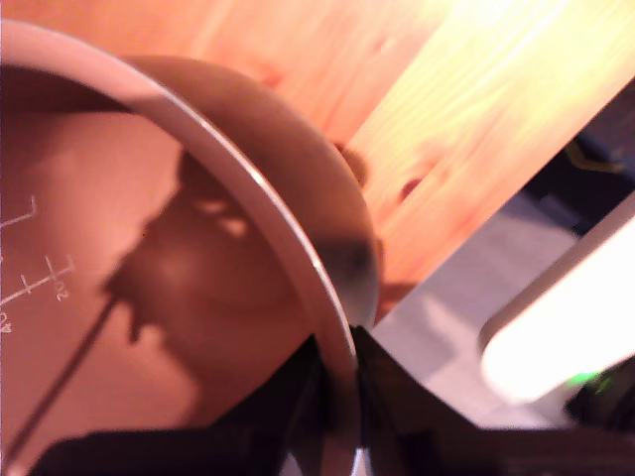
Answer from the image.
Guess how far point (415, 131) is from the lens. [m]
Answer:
approximately 0.235 metres
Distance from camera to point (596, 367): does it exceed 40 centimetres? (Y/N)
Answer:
N
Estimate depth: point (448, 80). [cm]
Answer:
approximately 22.3 centimetres
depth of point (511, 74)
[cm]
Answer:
approximately 21.9 centimetres
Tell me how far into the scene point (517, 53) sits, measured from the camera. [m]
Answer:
approximately 0.215 metres
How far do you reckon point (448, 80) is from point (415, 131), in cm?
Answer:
approximately 2.9 centimetres
